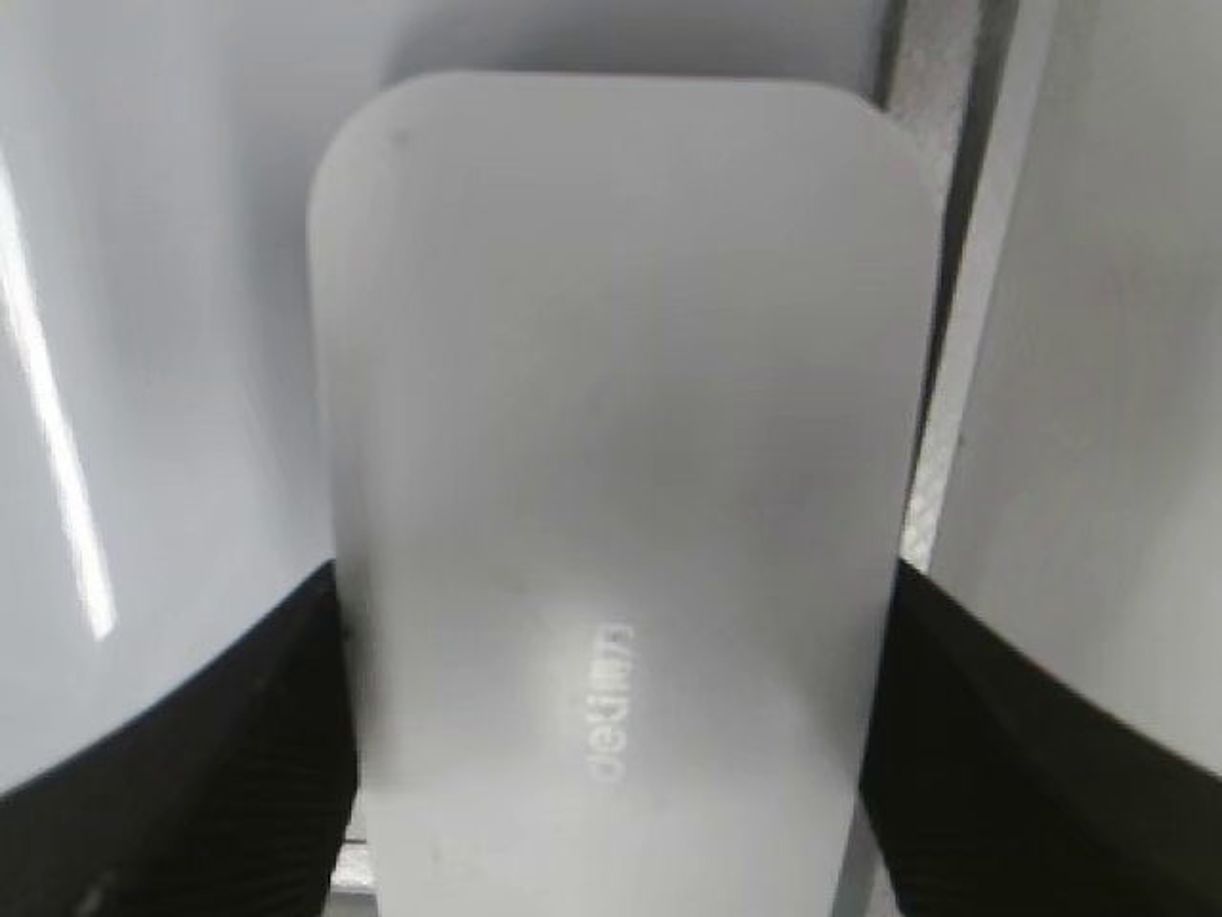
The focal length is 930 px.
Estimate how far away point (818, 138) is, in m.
0.089
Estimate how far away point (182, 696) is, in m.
0.085
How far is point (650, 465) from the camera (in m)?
0.097
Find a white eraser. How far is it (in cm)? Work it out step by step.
Position in the image: (611, 383)
Opposite edges: (335, 494), (904, 494)
Size in pixels = 904 − 335 = 569 px
Physical size ≈ 6.0 cm
Depth = focal length × physical size ÷ size in pixels = 930 × 6.0 ÷ 569 = 9.8 cm
